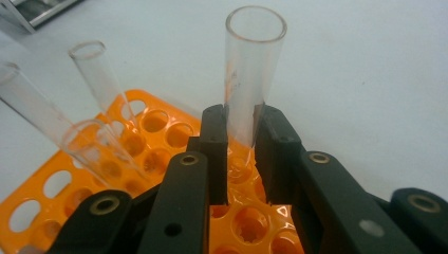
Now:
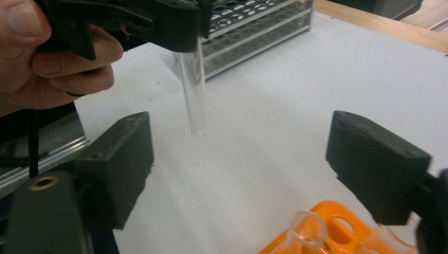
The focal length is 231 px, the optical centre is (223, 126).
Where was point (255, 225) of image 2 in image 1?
hidden
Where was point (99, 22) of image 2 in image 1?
moved
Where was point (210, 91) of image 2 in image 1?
[43, 37]
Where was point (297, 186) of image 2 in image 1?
hidden
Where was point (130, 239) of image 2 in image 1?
out of view
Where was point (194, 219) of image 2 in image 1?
[27, 159]
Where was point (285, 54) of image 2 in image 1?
out of view
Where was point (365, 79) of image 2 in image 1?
out of view
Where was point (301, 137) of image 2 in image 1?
[138, 57]
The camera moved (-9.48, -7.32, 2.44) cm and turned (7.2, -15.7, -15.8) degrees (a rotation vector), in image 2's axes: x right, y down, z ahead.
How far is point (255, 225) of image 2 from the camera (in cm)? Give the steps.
In image 1: hidden, so can't triangulate
Depth by eye ≈ 21.1 cm
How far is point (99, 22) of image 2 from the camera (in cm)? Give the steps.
In image 1: it moved, so can't triangulate
Depth by eye ≈ 11.6 cm
